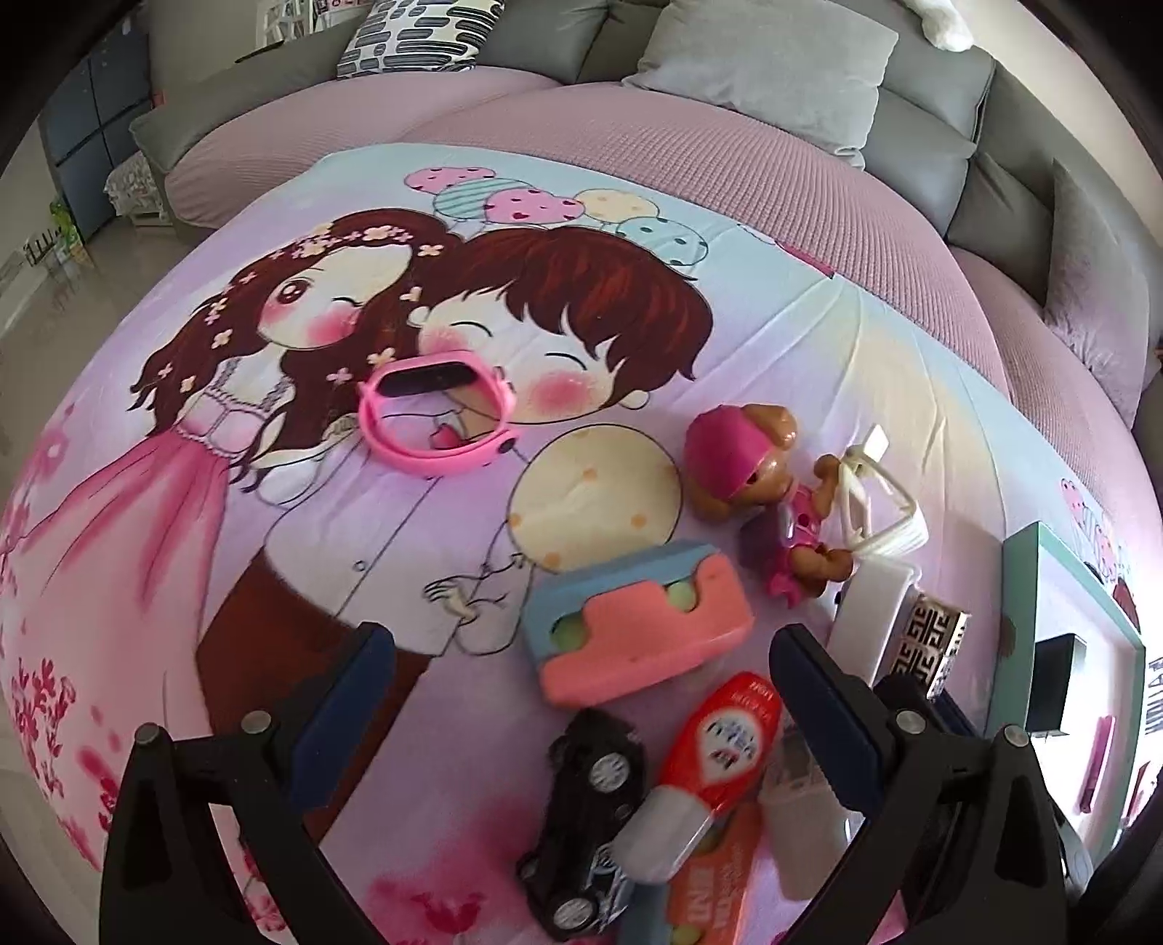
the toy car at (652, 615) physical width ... 40 millimeters
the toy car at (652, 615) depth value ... 130 millimeters
